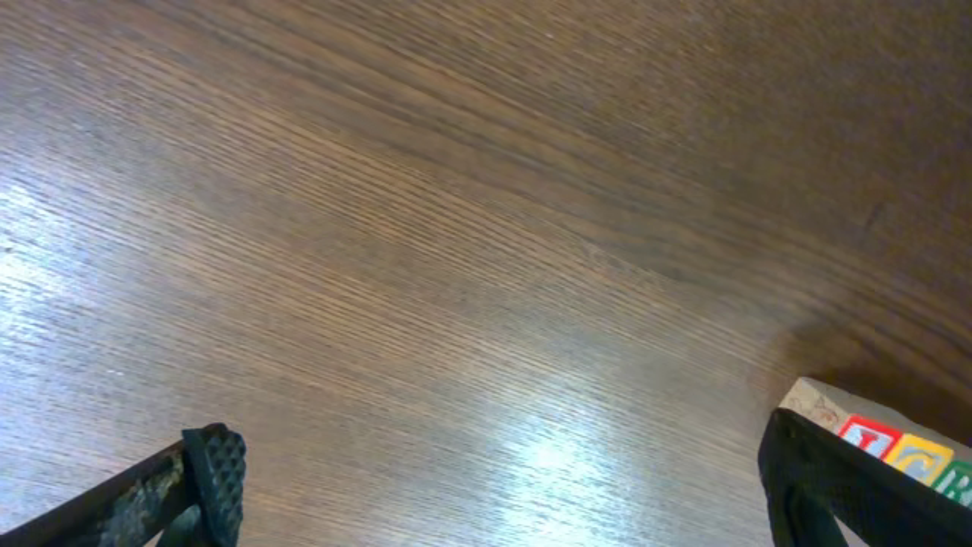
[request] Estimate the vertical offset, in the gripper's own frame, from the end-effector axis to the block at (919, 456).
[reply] down 9.2 centimeters
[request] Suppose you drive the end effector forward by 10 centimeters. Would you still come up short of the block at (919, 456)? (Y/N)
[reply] N
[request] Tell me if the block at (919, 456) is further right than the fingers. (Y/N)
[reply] Y
